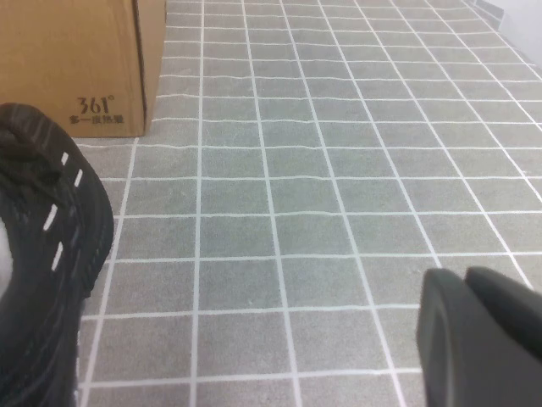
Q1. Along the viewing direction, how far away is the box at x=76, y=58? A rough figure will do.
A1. 35 centimetres

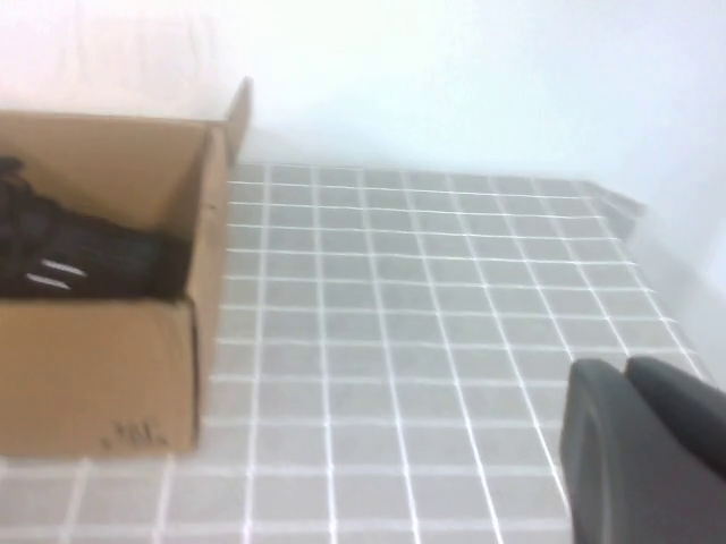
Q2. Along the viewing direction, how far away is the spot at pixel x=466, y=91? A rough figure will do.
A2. 69 centimetres

